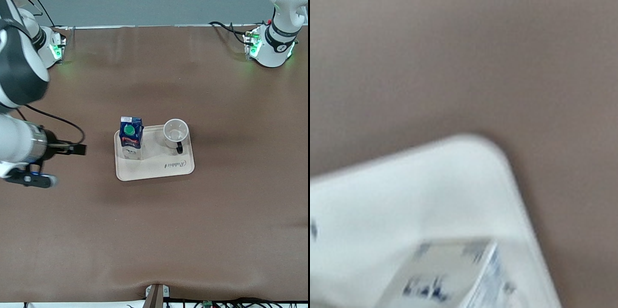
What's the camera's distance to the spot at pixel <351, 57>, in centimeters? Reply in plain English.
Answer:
The spot at pixel <351, 57> is at a depth of 50.4 cm.
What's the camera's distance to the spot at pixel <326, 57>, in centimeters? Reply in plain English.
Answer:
The spot at pixel <326, 57> is at a depth of 51.0 cm.
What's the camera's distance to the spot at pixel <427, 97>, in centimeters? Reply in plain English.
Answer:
The spot at pixel <427, 97> is at a depth of 49.6 cm.
